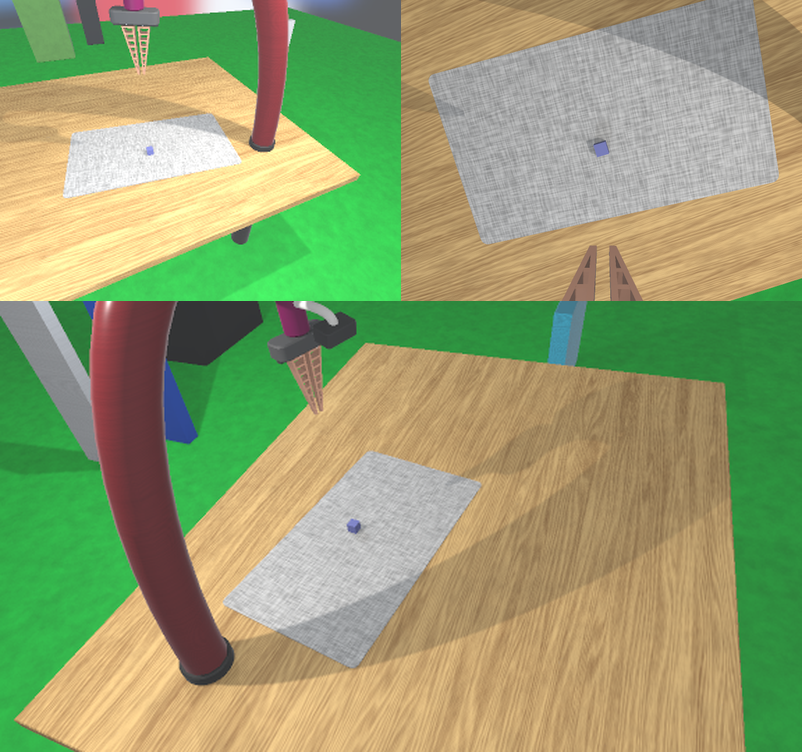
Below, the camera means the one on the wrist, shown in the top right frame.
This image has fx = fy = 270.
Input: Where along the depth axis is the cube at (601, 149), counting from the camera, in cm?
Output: 43.3
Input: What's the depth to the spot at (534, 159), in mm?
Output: 462
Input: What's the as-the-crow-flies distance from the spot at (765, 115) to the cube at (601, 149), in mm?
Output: 275
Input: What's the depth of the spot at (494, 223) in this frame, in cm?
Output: 48.3
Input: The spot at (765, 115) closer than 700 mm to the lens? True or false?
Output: True
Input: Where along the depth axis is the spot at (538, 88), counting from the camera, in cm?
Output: 44.2
